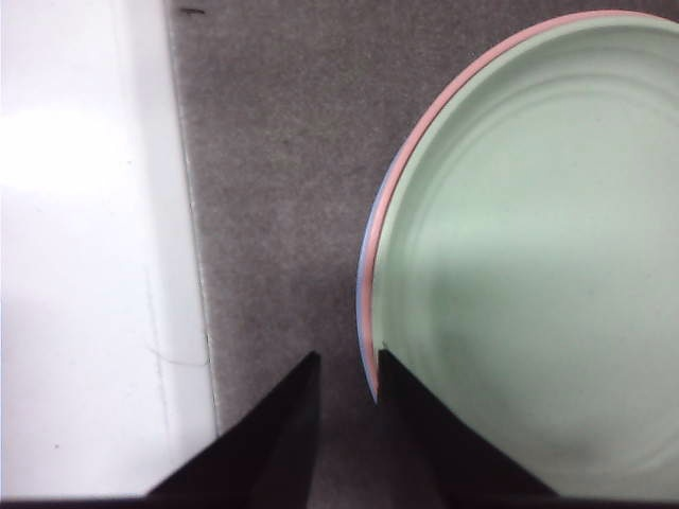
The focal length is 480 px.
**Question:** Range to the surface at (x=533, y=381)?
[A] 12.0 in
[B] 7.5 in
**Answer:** B

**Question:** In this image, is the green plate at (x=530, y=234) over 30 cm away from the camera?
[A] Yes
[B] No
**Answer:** B

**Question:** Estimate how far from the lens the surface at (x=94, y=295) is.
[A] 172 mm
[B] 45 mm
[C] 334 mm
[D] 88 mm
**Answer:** A

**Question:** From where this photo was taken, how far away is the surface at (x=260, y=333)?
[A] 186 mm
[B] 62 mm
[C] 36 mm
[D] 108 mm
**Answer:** A

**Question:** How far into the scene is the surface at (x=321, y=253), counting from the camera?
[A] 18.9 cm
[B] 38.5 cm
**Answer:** A

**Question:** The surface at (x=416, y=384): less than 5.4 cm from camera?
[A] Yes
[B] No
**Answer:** B

